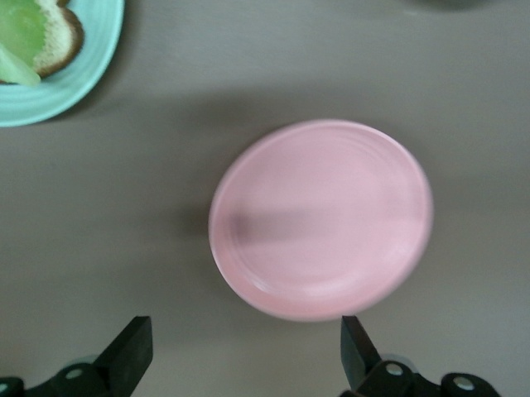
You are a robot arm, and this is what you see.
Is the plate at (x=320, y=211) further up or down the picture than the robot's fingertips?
up
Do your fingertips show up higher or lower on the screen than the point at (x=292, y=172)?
lower
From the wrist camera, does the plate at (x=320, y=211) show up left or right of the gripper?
right
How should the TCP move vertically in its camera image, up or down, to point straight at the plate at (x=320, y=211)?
up
